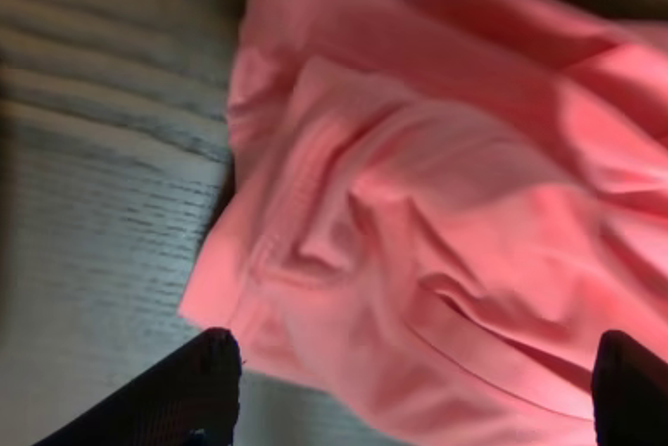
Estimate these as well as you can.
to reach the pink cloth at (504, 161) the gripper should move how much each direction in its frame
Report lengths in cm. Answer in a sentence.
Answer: The arm brings its fingertips to the pink cloth by translating the gripper 2.8 cm to the right, 0.2 cm up and 7.2 cm forward.
